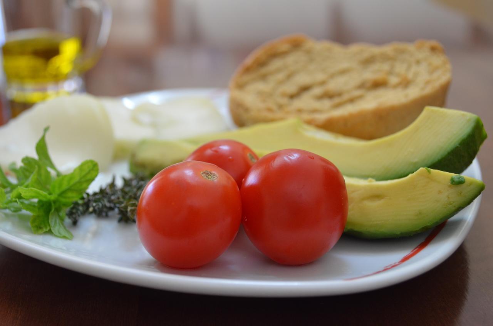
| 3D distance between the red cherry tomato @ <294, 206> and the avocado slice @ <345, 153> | 47 millimetres |
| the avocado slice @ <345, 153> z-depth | 264 millimetres |
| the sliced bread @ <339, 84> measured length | 93 millimetres |
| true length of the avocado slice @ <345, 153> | 110 millimetres |
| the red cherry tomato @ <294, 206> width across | 29 millimetres |
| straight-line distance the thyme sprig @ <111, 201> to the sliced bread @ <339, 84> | 123 millimetres |
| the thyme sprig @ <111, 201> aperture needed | 12 millimetres |
